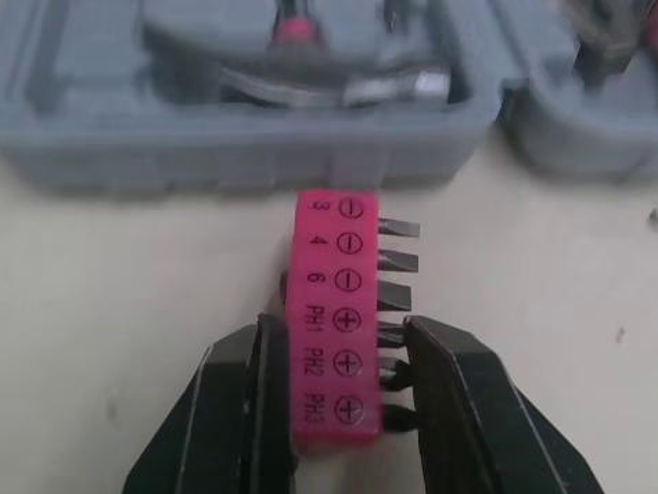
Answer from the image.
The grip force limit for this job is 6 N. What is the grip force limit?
6 N

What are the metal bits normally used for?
They are used for turning screws.

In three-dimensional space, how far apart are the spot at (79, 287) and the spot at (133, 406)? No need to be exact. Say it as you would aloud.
One inch

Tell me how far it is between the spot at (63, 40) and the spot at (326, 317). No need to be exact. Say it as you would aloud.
Four inches

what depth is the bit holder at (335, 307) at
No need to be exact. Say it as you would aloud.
Four inches

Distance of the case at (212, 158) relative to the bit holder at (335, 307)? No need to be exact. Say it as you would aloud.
Two inches

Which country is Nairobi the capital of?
Kenya

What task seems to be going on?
The gripper is grasping or placing a pink holder of screwdriver bits beside a tool case.

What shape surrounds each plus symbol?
A circle

